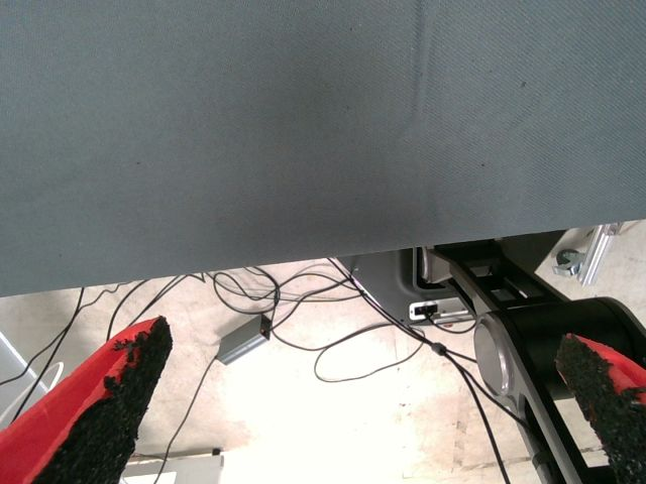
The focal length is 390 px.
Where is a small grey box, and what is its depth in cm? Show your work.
Position in the image: (254, 332)
Edges: (217, 356), (271, 322)
Span in the image = √((271 - 217)² + (356 - 322)²) = 64 px
True span ≈ 22.5 cm
Distance = focal length · true span / span in the image = 390 · 22.5 / 64 = 137.1 cm
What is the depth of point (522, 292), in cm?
69.6
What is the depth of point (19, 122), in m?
0.162
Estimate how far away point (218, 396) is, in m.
1.630
